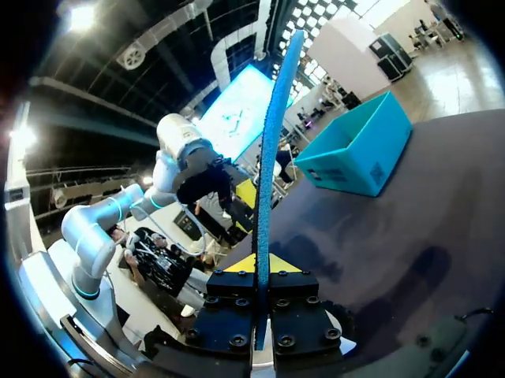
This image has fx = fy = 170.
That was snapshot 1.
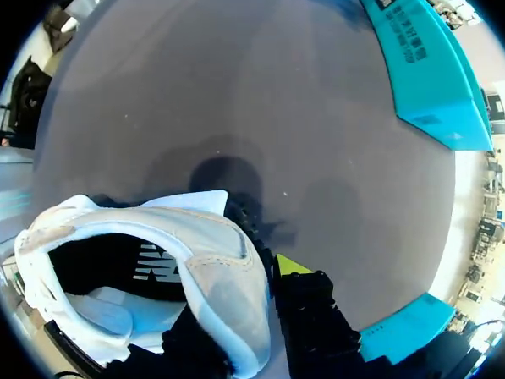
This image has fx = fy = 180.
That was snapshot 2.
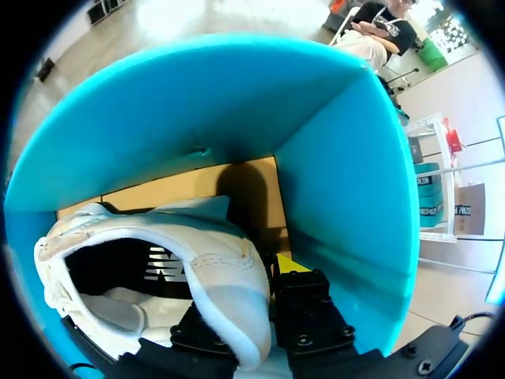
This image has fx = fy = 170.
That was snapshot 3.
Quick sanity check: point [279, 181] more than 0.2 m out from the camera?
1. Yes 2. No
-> 2
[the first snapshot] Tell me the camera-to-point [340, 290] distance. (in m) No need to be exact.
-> 0.2 m
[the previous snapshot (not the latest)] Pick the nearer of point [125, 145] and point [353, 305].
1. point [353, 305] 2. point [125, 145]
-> 2
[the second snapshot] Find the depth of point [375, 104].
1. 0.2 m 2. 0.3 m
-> 1
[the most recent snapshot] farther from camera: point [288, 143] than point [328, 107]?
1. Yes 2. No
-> 1
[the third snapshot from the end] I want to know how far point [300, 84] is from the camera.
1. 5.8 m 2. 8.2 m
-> 1
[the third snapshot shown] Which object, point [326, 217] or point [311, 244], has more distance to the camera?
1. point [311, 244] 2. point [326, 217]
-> 1
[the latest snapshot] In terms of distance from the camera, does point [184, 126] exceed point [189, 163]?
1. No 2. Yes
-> 1
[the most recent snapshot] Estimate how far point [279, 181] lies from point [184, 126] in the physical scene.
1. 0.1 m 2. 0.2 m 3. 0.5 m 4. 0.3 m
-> 1
